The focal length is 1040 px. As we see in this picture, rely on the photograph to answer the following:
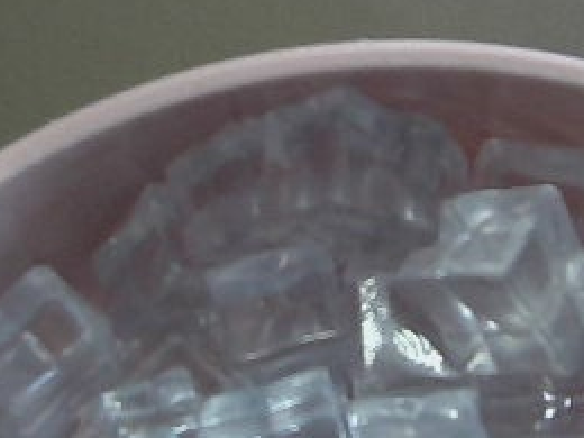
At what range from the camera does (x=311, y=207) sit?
0.174m

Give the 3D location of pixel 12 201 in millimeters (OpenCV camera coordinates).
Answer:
(-39, -3, 147)

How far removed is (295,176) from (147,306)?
1.59 inches

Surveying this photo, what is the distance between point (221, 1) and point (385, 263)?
0.264 ft

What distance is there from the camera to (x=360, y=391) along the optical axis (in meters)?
0.179

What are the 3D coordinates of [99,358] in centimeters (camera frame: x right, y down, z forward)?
(-3.5, 2.5, 19.5)

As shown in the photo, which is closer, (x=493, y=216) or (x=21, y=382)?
(x=493, y=216)

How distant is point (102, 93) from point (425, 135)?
9.0 centimetres

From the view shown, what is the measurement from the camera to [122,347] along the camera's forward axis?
196 mm

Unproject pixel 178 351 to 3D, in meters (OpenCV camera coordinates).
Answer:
(-0.020, 0.024, 0.191)

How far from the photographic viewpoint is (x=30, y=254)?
187 millimetres

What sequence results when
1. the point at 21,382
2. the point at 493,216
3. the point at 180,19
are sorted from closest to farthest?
1. the point at 493,216
2. the point at 21,382
3. the point at 180,19

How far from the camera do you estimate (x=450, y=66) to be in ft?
0.424

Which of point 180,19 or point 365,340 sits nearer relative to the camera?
point 365,340

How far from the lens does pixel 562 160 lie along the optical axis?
17.7 cm

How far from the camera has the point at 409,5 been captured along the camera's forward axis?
0.739ft

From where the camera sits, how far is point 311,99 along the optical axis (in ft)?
0.526

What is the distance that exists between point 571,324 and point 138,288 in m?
0.076

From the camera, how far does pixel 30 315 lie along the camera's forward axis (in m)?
0.192

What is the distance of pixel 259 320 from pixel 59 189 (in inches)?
1.68

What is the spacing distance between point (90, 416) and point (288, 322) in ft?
0.139

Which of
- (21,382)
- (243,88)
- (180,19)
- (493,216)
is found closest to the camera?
(243,88)

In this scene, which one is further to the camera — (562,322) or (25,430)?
(25,430)
